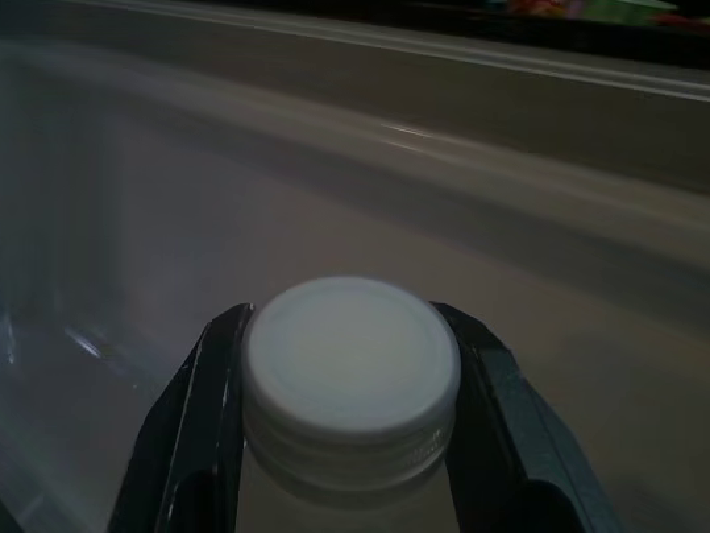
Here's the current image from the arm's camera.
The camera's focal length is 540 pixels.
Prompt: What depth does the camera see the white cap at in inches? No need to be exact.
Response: 3 inches

